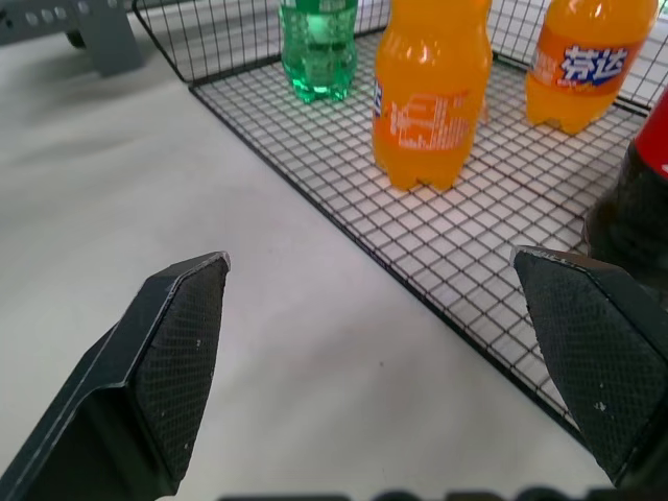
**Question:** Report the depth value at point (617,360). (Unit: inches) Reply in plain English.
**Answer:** Judging by eye, point (617,360) is 2.6 inches from the camera.

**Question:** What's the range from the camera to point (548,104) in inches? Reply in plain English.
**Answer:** From the viewpoint of this photo, point (548,104) is 11.5 inches away.

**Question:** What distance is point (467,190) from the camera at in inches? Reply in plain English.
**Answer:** Along the camera's viewing axis, point (467,190) is 10.6 inches out.

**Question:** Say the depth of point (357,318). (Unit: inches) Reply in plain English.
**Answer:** The camera is separated from point (357,318) by 7.9 inches.

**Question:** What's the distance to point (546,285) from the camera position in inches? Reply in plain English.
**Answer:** The depth of point (546,285) is 3.5 inches.

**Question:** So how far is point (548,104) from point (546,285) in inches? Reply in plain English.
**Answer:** Going straight from point (548,104) to point (546,285) covers 10.1 inches.

